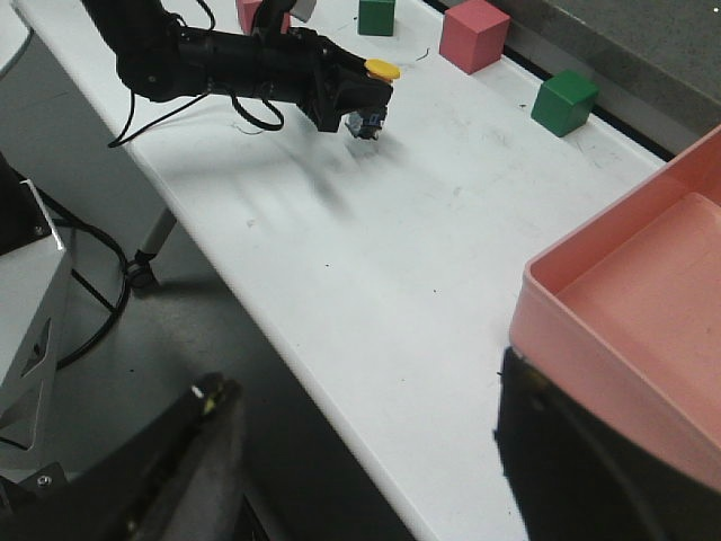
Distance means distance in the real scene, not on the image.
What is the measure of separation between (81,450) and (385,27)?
1.025 metres

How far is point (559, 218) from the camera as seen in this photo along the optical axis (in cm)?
58.2

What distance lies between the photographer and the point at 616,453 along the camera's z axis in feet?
0.256

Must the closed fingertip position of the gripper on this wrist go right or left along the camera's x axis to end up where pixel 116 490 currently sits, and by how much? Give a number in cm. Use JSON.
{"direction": "left", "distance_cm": 3.4}

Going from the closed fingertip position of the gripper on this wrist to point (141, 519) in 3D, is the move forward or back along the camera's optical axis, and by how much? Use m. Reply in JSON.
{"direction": "back", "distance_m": 0.047}

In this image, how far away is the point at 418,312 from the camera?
0.511 meters

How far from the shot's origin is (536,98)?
656mm

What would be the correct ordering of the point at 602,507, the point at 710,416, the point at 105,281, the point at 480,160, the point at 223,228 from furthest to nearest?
the point at 105,281 → the point at 480,160 → the point at 223,228 → the point at 710,416 → the point at 602,507

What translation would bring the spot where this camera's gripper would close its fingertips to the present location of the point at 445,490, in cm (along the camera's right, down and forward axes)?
(6.3, 14.3, 30.2)

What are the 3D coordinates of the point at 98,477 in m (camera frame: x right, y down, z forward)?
(-0.035, 0.030, 0.076)

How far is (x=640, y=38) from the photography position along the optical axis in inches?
24.21

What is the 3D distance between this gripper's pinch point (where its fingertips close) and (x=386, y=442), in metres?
0.342

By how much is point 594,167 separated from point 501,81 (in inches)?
6.80

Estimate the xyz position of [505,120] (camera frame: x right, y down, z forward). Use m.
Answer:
(0.179, -0.166, 0.674)

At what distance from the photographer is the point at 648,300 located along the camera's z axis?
51.6 cm

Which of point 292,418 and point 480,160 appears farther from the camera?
point 292,418

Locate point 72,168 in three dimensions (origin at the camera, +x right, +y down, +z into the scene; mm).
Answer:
(-844, -264, 1661)

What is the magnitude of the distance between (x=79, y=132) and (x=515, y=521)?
1.768m

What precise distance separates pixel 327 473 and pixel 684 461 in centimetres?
87.5

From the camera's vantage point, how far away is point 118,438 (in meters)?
1.183

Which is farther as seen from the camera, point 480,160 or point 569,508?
point 480,160

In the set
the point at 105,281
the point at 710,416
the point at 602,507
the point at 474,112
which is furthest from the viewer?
the point at 105,281

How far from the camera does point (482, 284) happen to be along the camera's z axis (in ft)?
1.741

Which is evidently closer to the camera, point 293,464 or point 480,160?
point 480,160

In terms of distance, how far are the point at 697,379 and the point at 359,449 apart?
11.49 inches

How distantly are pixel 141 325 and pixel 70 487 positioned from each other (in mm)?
1368

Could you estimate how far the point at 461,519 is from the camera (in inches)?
16.05
